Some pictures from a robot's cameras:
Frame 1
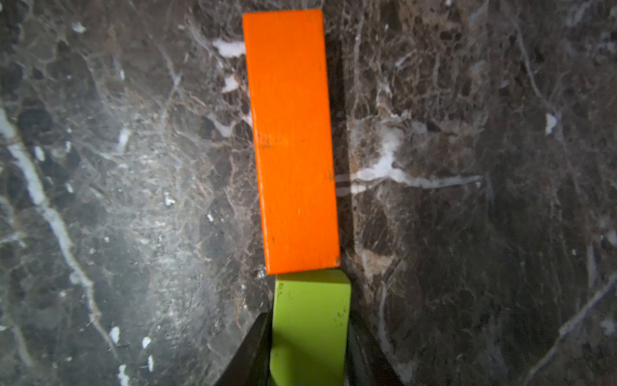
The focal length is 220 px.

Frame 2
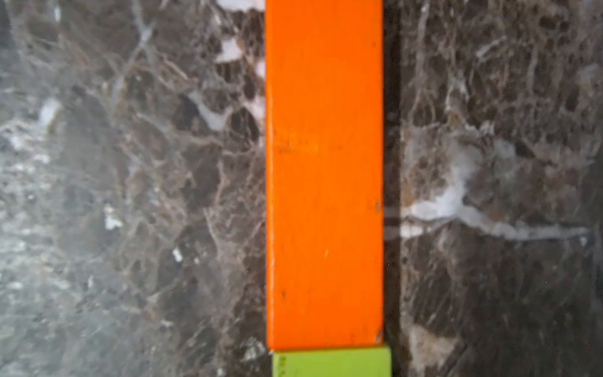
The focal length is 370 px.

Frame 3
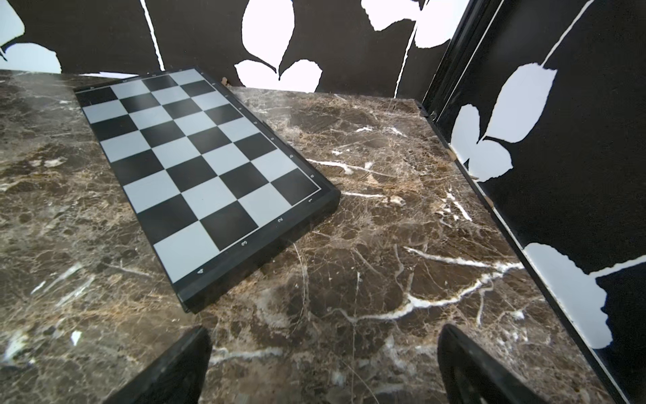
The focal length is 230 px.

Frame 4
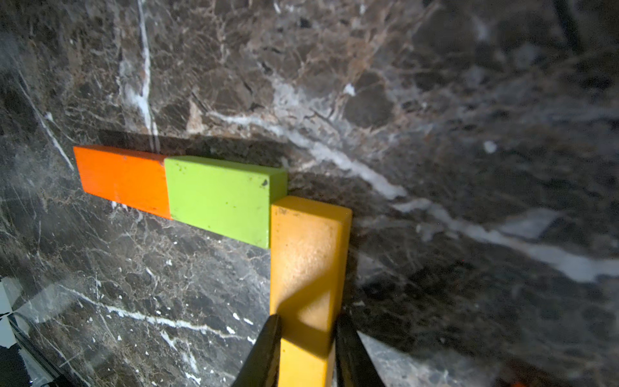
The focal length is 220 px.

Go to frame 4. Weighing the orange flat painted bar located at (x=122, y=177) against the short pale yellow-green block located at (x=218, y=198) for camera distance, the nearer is the short pale yellow-green block.
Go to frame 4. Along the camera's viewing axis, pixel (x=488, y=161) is 6.5 centimetres out.
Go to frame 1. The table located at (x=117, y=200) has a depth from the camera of 9.0 centimetres.
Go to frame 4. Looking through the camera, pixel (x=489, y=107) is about 6.2 centimetres away.
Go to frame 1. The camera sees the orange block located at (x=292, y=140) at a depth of 7.9 centimetres.
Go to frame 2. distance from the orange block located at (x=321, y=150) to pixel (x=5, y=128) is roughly 7.9 centimetres
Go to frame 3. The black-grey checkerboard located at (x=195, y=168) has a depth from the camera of 20.2 centimetres.
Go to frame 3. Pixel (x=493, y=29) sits 33.2 centimetres from the camera.
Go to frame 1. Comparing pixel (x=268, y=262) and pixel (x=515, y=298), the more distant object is pixel (x=515, y=298).
